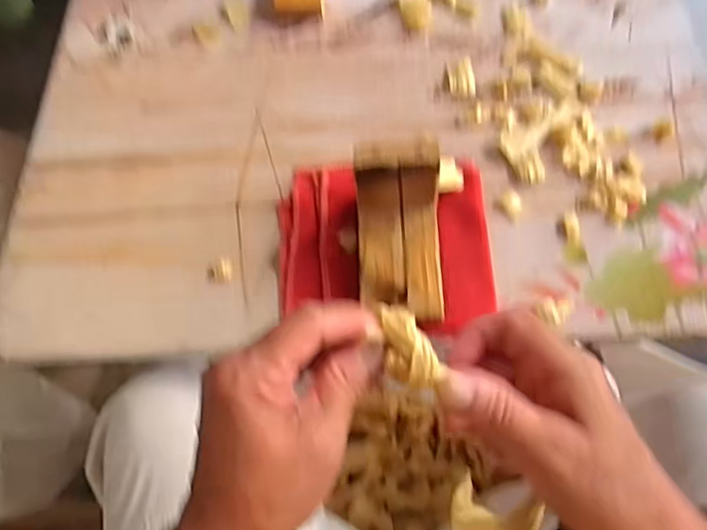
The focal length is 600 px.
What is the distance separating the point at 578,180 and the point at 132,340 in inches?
14.79

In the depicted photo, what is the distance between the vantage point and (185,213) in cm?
50.7

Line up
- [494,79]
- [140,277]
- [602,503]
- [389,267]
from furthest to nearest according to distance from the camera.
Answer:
[494,79]
[140,277]
[389,267]
[602,503]

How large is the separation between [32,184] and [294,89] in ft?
0.791

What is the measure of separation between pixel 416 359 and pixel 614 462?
0.093 meters

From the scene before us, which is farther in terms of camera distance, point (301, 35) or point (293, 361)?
point (301, 35)

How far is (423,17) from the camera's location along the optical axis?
0.573 metres

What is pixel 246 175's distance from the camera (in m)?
0.514

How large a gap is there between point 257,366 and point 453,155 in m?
0.312

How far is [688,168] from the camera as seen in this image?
0.485 meters

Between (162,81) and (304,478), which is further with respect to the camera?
(162,81)

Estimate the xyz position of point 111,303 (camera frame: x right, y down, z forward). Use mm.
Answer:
(-189, 30, 479)

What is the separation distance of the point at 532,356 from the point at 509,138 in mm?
278

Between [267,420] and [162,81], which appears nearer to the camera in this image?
[267,420]

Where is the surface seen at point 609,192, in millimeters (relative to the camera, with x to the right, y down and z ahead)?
(208, -59, 471)

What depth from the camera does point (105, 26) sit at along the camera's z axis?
60.8 cm

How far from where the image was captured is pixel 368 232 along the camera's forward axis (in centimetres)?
45.2

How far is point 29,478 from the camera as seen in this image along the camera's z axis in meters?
0.602

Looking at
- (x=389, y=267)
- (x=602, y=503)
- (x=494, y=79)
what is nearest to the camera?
(x=602, y=503)

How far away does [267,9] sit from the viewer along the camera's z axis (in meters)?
0.598

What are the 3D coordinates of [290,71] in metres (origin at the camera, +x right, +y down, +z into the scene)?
(-0.059, -0.181, 0.563)

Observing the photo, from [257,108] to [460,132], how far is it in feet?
0.608

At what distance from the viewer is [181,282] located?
1.578 feet
